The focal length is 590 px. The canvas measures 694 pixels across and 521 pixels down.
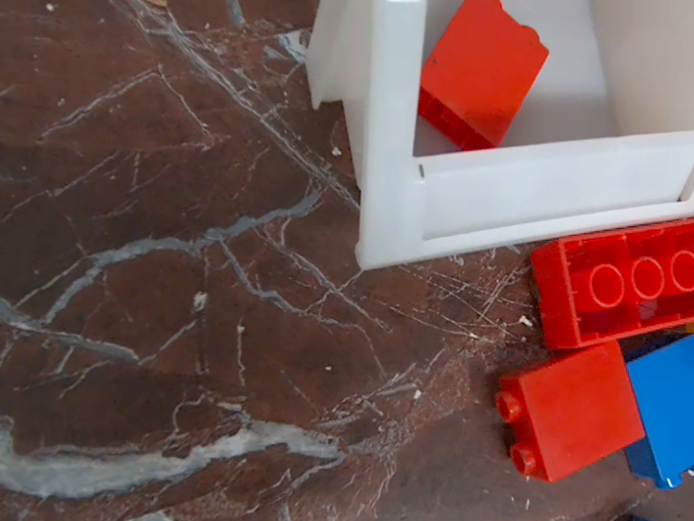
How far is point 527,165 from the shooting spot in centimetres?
15.3

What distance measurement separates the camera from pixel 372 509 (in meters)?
0.174

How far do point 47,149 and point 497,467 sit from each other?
0.155 metres

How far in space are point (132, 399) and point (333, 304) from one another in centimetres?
5.9

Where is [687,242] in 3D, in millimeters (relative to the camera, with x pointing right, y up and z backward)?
(121, 6, -194)

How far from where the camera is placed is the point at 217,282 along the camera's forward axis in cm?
17.7

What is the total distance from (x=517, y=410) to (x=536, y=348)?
0.026 metres

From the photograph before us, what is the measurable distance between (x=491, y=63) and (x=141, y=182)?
108 millimetres

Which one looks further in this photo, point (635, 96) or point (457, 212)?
point (635, 96)

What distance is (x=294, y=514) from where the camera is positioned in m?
0.170

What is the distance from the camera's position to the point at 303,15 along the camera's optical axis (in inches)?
7.67

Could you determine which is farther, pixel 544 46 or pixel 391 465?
pixel 544 46

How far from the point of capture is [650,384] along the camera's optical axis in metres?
0.181

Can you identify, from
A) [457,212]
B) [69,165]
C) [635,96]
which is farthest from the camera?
[635,96]

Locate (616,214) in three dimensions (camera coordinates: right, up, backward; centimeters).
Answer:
(8.1, 1.3, -16.8)

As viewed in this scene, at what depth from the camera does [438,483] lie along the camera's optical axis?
17.9 centimetres

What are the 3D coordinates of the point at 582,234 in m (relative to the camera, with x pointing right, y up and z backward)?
(0.073, 0.007, -0.175)

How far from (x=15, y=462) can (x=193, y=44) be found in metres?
0.115

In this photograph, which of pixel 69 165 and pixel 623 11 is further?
pixel 623 11

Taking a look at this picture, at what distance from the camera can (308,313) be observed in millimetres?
180

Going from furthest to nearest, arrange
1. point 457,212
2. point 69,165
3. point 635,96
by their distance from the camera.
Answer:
point 635,96
point 69,165
point 457,212

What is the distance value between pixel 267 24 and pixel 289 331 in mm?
88

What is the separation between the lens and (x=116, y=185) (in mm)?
176
